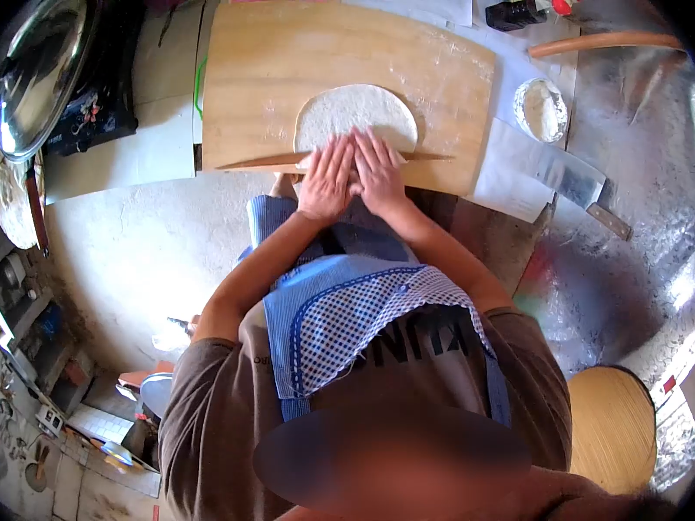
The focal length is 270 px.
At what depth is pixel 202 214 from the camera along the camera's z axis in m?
1.253

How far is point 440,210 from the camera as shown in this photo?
127.7 centimetres

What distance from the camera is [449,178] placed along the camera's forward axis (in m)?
0.523

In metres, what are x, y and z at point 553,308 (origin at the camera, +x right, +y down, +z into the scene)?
(0.566, 0.124, 0.565)

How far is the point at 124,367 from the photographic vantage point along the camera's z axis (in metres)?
1.893

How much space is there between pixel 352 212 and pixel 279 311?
0.431 m

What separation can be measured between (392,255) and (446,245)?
181 mm

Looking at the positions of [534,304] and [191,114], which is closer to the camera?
[191,114]

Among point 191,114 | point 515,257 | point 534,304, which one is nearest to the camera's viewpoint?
point 191,114

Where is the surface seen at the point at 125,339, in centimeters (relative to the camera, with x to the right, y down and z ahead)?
(-195.8, 68.1, 168.2)

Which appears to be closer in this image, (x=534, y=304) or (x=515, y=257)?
(x=534, y=304)

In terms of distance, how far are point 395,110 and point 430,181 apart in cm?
15.9

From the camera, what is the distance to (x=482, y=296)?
0.344 m

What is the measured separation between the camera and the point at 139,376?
1.284m

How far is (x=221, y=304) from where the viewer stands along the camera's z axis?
32.5 cm

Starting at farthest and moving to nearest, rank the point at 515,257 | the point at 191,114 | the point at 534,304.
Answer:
1. the point at 515,257
2. the point at 534,304
3. the point at 191,114

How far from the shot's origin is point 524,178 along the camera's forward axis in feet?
1.843

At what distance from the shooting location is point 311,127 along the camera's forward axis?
0.438 meters

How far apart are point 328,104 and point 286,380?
0.436 m

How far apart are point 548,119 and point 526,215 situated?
27.9 cm

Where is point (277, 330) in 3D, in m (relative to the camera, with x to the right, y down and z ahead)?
(-0.062, 0.062, 0.226)

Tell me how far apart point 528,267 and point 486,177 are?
0.344 m
